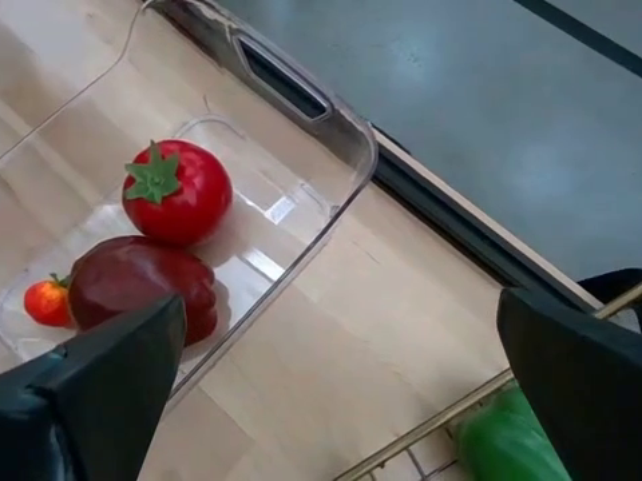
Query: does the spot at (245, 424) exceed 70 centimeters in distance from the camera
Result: no
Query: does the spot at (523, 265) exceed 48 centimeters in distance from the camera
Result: no
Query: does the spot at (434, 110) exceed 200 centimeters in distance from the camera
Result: no
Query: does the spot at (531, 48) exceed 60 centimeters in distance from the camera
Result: yes
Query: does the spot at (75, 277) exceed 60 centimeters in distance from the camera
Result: no
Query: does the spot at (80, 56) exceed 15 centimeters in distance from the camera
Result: yes
